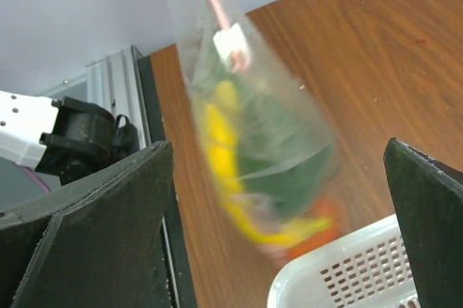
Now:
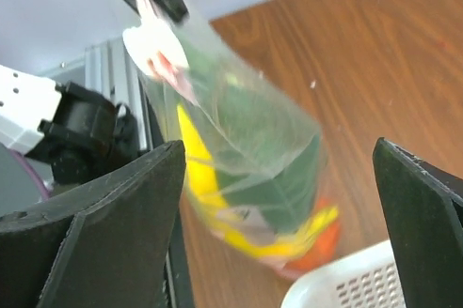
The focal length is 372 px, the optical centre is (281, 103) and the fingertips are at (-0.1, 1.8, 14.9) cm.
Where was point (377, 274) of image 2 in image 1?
[362, 257]
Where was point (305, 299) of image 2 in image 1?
[292, 284]
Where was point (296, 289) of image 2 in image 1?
[284, 275]
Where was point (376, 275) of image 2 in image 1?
[361, 258]
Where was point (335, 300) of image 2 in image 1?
[323, 284]
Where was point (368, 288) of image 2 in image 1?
[353, 272]
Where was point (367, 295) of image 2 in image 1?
[353, 278]
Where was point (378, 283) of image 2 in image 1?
[363, 265]
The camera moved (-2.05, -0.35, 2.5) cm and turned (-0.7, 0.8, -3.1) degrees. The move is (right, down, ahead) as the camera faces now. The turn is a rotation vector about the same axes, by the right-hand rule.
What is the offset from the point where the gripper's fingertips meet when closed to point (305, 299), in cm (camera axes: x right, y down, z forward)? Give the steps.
In image 1: (292, 284)
Lens distortion: small
Without the rotation = (292, 284) rotated by (0.7, -0.8, 3.1) degrees = (277, 279)
Parallax in x = 277 − 305 = -28 px
Pixels from centre = 277 − 281 = -4 px
Depth = (focal length × move right − pixels from centre × move ahead) / parallax = (372 × (-2.05) − (-4) × 2.5) / (-28) = (-762.6 − (-10)) / (-28) = -752.6 / (-28) = 26.9 cm
Right of the camera = (x − centre x) × depth / focal length = (305 − 281) × 26.9 / 372 = 1.7 cm
Down from the camera = (y − centre y) × depth / focal length = (299 − 103) × 26.9 / 372 = 14.2 cm
Offset = (right, down, depth) − fingertips = (1.7, 14.2, 26.9) − (-0.1, 1.8, 14.9) = (1.8, 12.4, 12.0) cm
Would closing now pinch that exact spot? no
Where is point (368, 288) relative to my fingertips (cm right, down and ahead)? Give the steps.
In image 1: (353, 272)
Lens distortion: small
Without the rotation = (353, 272) rotated by (0.7, -0.8, 3.1) degrees = (338, 270)
Parallax in x = 338 − 368 = -30 px
Pixels from centre = 338 − 281 = 57 px
Depth = (focal length × move right − pixels from centre × move ahead) / parallax = (372 × (-2.05) − 57 × 2.5) / (-30) = (-762.6 − 142.5) / (-30) = -905.1 / (-30) = 30.2 cm
Right of the camera ≈ 7.1 cm
Down from the camera ≈ 15.3 cm
Offset = (right, down, depth) − fingertips = (7.1, 15.3, 30.2) − (-0.1, 1.8, 14.9) = (7.2, 13.5, 15.3) cm
Would closing now pinch that exact spot? no
